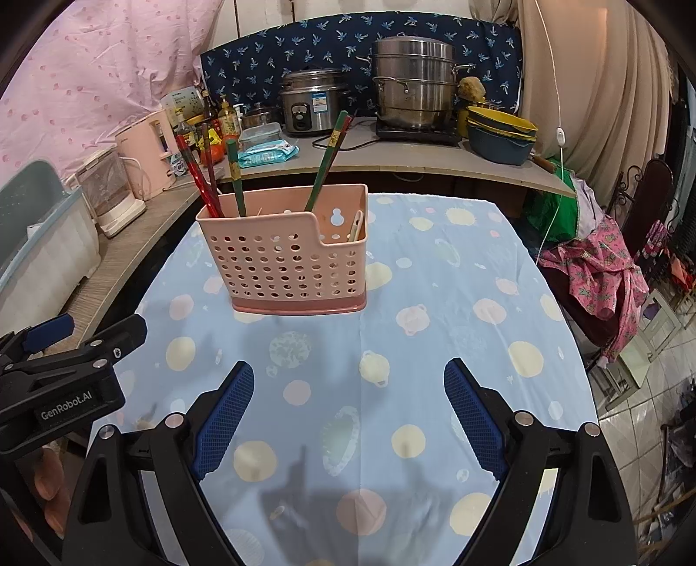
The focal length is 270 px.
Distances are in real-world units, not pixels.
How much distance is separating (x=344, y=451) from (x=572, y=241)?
0.996 metres

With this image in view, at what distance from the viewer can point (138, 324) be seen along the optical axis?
12.6cm

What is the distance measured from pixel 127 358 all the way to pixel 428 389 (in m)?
0.425

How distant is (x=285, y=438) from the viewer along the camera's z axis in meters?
0.240

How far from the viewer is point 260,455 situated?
8.92 inches

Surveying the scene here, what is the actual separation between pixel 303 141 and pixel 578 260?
1070 mm

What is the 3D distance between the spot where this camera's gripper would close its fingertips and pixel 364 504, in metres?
0.171

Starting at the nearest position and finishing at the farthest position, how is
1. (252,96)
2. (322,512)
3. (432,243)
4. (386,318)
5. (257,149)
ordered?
(322,512) < (386,318) < (432,243) < (257,149) < (252,96)

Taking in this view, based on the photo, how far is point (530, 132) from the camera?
0.550 m

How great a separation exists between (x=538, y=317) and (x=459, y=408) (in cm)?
32.4

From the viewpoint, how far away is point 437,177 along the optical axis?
2.357 feet

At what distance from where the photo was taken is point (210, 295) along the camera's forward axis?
0.371 metres

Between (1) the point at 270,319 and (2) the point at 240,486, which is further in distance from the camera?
(1) the point at 270,319

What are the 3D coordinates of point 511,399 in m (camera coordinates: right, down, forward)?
(0.183, 0.121, 0.247)

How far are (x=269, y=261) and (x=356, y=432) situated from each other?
0.660ft

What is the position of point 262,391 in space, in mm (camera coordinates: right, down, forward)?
(-98, 109, 275)

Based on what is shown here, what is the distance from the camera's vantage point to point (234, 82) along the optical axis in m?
0.903

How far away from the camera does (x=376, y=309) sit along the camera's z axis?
34.4cm

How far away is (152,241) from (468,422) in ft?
1.960

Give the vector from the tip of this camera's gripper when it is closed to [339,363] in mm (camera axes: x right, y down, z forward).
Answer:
(-13, 43, 166)

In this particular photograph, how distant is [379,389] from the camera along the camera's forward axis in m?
0.273

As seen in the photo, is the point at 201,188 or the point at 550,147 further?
the point at 550,147

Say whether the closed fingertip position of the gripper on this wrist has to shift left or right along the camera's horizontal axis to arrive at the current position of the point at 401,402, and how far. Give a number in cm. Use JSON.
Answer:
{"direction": "right", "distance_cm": 5.3}

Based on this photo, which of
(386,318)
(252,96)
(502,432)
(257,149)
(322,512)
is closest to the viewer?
(502,432)

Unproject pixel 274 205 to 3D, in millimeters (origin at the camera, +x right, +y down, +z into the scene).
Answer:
(-90, -104, 301)

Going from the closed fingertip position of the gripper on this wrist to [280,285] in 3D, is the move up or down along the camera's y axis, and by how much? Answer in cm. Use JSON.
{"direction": "up", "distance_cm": 4.5}
